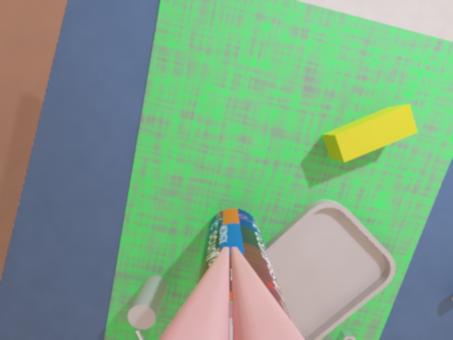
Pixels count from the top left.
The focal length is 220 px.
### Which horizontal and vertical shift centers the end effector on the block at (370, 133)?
4.7 in right, 2.2 in up

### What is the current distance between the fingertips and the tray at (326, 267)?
~7.0 in

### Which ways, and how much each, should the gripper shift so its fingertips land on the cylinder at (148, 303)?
2.9 in left, 3.8 in down, 3.1 in forward

